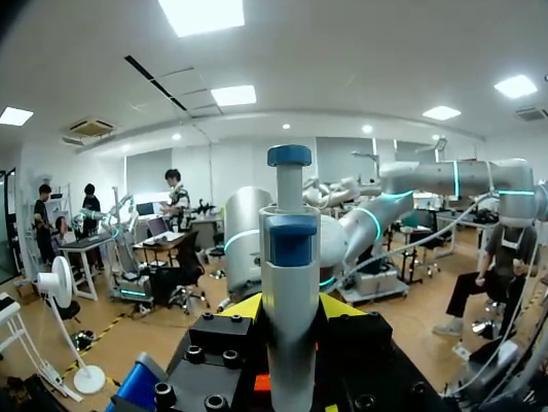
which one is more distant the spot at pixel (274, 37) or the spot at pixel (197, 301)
The spot at pixel (197, 301)
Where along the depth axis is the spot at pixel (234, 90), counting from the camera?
2.61 meters
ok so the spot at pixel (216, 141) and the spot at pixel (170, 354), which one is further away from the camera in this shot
The spot at pixel (216, 141)
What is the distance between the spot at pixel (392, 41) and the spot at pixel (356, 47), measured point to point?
0.38 meters
